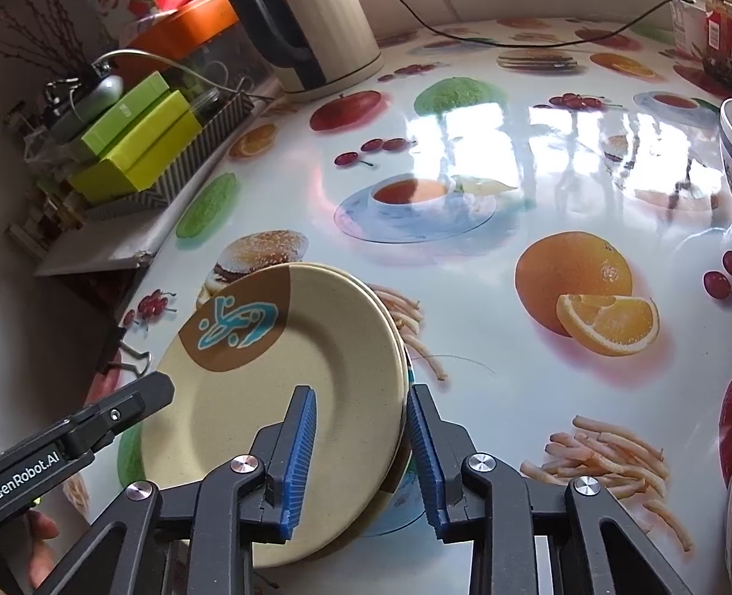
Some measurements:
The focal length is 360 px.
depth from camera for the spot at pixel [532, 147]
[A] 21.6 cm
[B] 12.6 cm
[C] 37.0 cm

[A] 21.6 cm

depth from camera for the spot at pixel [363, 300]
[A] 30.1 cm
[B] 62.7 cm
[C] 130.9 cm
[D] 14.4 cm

[D] 14.4 cm

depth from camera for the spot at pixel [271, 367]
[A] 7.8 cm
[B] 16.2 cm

[B] 16.2 cm

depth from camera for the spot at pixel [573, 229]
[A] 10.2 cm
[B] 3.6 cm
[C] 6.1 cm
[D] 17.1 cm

[D] 17.1 cm

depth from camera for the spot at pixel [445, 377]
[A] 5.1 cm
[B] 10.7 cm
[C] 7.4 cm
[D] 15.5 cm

[D] 15.5 cm

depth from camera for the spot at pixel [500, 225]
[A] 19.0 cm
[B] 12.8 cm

[A] 19.0 cm

